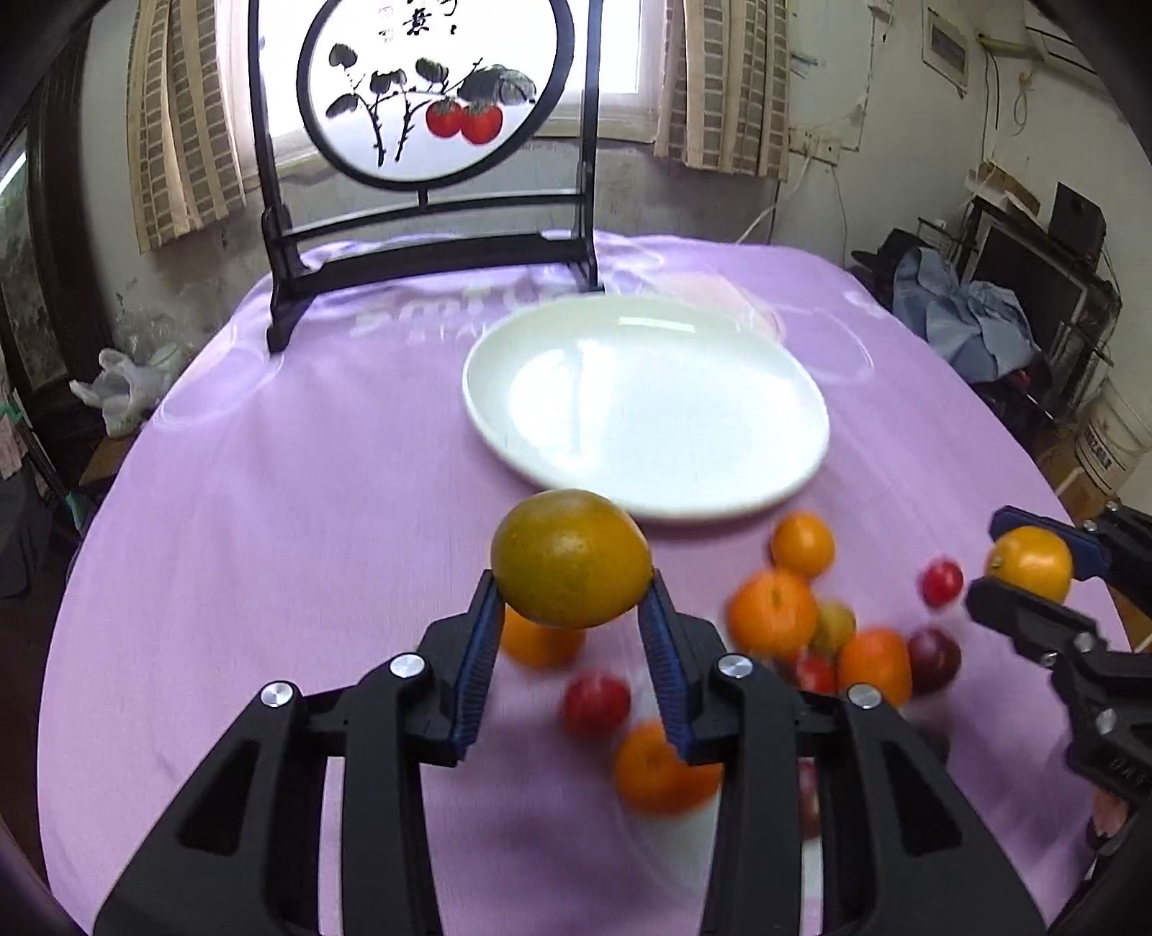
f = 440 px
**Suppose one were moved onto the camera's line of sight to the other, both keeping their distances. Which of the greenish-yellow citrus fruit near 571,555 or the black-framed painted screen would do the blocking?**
The greenish-yellow citrus fruit

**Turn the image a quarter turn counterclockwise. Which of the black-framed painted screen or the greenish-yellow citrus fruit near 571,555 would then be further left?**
The black-framed painted screen

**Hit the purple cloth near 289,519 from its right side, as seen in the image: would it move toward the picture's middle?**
No

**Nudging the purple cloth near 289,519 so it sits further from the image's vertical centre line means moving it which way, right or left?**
Left

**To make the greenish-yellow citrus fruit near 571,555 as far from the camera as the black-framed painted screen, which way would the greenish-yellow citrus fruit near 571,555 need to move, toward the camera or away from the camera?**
Away from the camera

